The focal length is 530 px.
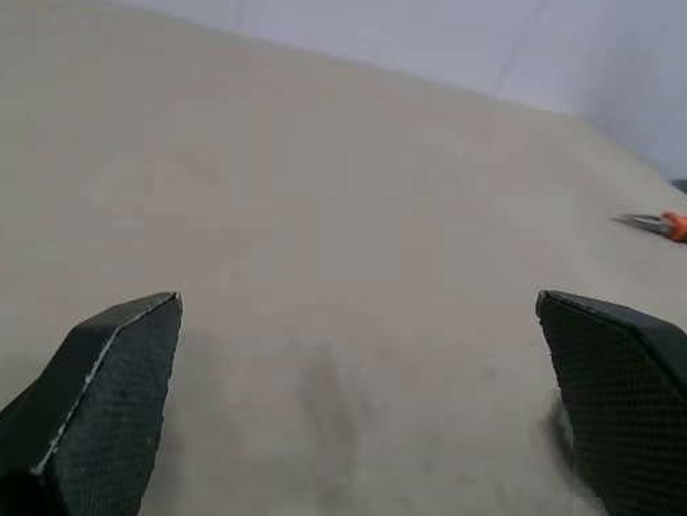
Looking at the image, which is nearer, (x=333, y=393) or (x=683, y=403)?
(x=683, y=403)

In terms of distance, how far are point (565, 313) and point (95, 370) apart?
7.8cm

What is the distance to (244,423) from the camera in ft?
0.635

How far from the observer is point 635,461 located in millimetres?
76

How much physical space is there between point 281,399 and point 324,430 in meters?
0.021

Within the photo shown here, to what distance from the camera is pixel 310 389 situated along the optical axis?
219 millimetres

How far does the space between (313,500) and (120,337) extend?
130 millimetres

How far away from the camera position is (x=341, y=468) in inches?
7.63

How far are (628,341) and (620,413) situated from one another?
0.44 inches

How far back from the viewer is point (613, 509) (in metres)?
0.081

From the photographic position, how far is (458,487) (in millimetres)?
205

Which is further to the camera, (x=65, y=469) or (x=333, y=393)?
(x=333, y=393)

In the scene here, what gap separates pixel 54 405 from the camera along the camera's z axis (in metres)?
0.061

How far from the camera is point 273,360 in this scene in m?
0.223

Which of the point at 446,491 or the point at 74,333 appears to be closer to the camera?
the point at 74,333

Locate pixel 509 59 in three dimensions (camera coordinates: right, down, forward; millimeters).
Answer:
(245, -294, 793)

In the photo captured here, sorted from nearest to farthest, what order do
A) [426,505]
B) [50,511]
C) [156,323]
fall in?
[50,511] < [156,323] < [426,505]

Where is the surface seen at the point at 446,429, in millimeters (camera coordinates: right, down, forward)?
(44, 73, 227)

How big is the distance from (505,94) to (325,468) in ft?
2.500

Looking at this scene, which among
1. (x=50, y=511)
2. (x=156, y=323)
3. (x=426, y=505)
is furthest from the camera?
(x=426, y=505)

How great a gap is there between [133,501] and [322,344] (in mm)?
167

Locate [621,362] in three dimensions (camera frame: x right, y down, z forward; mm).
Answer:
(41, 15, 79)

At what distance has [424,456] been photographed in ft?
0.695
